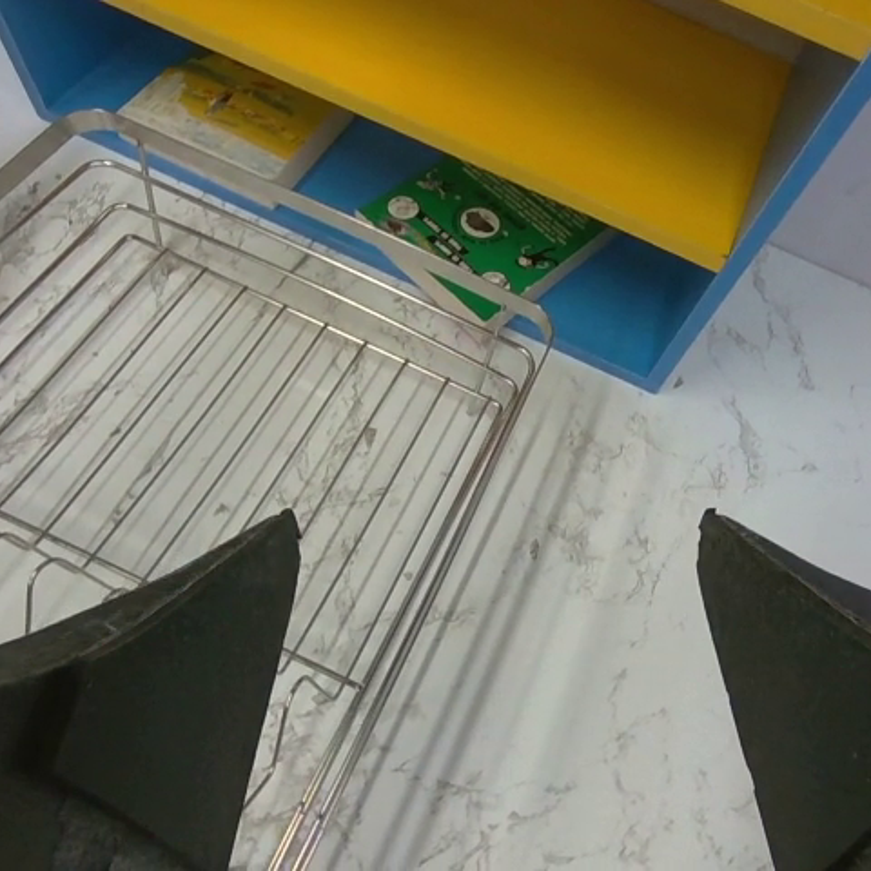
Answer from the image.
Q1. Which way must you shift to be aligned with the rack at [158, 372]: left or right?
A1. left

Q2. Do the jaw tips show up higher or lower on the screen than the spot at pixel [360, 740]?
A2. higher

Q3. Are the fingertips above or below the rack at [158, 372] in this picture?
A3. below

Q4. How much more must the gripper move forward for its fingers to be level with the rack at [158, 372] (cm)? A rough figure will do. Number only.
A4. 25

